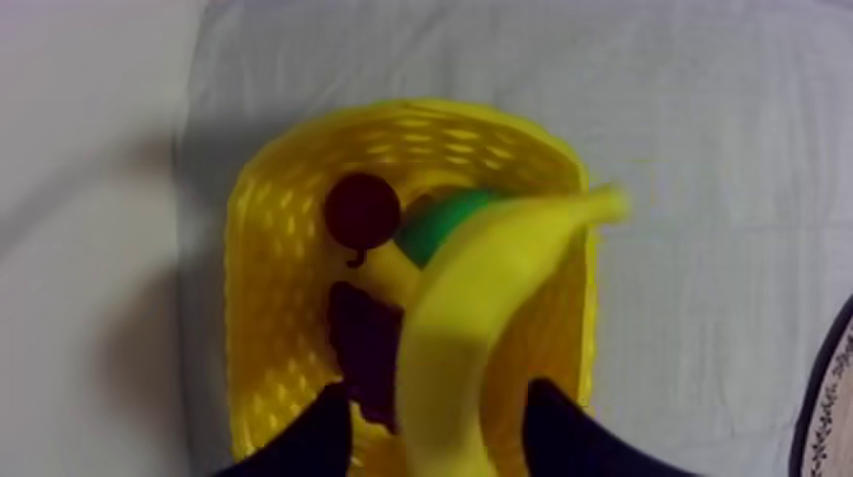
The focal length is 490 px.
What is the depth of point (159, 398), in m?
0.33
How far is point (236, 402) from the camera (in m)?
0.26
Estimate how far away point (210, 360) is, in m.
0.38
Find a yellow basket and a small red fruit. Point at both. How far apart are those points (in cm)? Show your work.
Yellow basket: pixel (254, 254), depth ≈ 26.9 cm
Small red fruit: pixel (362, 209), depth ≈ 30.6 cm
Difference in the image plane ≈ 6.4 cm
Depth difference = 30.6 − 26.9 = 3.7 cm
Distance = √(difference in the image plane² + depth difference²) = √(6.4² + 3.7²) = 7.4 cm
